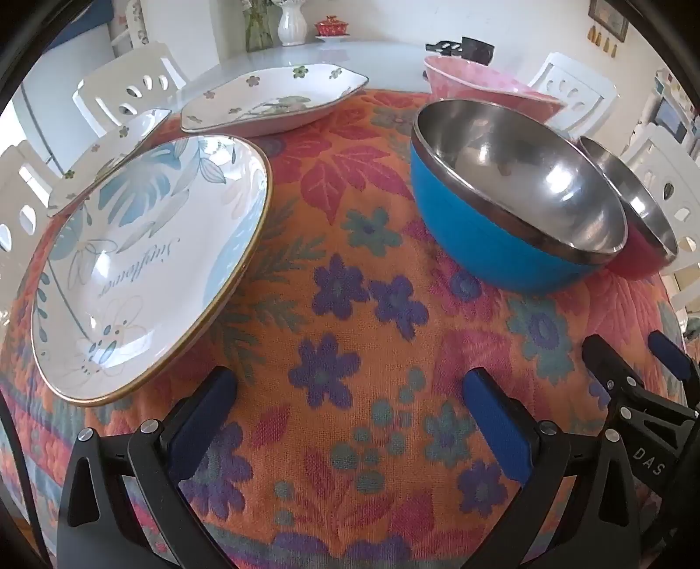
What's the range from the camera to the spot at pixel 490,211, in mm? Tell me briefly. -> Roughly 76 mm from the viewpoint.
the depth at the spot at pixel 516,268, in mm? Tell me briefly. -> 86 mm, roughly.
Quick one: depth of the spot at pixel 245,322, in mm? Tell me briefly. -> About 122 mm.
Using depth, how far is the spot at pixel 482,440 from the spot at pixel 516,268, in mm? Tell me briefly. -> Somewhere around 77 mm.
